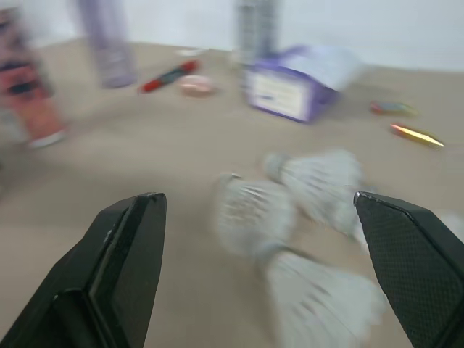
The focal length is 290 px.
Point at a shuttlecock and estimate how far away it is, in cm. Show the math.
Location: (257, 210)
Endpoints: (247, 255), (261, 181)
Span in the image = √((261 - 247)² + (255 - 181)²) = 75 px
Real span ≈ 6.0 cm
Distance = focal length × real span / span in the image = 290 × 6.0 / 75 = 23.2 cm
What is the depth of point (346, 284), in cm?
18.7
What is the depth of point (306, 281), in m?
0.19
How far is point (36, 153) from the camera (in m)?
0.34
